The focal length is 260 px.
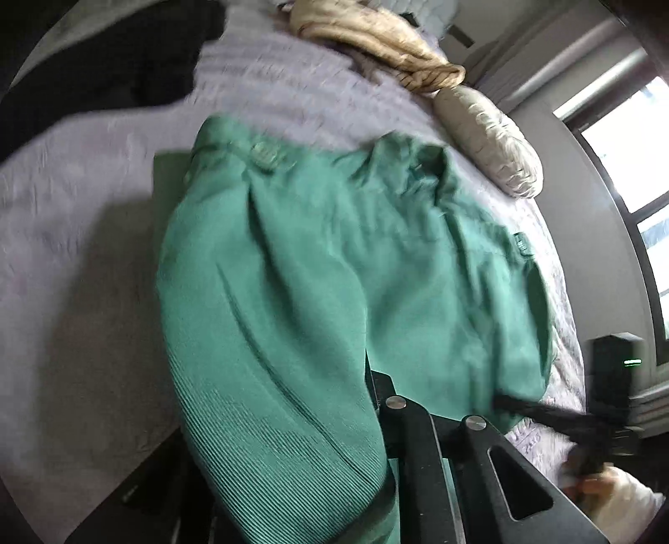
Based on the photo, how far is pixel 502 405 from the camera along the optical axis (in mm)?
189

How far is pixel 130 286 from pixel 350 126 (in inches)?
12.40

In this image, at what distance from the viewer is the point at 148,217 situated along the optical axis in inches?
6.15

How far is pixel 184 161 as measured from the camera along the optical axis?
172 mm

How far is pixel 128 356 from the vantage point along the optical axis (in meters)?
0.130

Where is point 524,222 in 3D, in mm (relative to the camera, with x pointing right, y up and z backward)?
(500, 157, -534)

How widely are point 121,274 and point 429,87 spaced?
741mm

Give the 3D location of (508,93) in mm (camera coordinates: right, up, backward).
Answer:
(1093, 1187, -1012)

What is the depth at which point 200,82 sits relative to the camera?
0.224 metres

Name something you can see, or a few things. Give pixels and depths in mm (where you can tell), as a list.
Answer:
- pale pillow (489,138): 439 mm
- green coat (334,272)
- window (627,167)
- beige quilt (376,37)

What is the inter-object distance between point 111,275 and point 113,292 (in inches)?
0.52

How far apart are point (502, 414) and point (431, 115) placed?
0.612 metres

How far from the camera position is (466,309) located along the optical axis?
8.93 inches

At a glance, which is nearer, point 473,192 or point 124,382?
point 124,382

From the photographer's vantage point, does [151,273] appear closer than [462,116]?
Yes

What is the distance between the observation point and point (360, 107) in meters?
0.349

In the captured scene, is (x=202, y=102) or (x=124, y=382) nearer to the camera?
(x=124, y=382)

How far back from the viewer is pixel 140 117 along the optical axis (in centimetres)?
16.4
